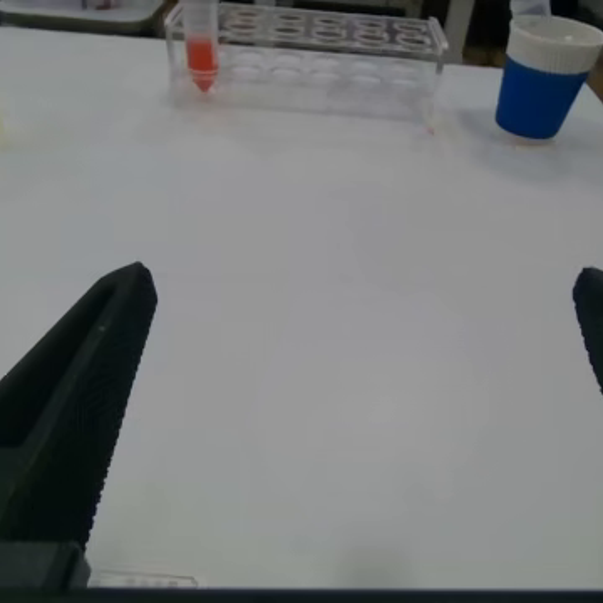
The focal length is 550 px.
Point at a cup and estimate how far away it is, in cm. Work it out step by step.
Position in the image: (553, 47)
Opposite edges: (505, 71), (582, 84)
Size in the image = sqrt((582 - 505)**2 + (84 - 71)**2) = 78 px
Actual size ~ 6.4 cm
Depth = focal length * actual size / size in the image = 550 * 6.4 / 78 = 45.1 cm
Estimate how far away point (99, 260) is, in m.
0.340
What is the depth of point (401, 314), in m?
0.324
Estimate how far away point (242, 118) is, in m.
0.491
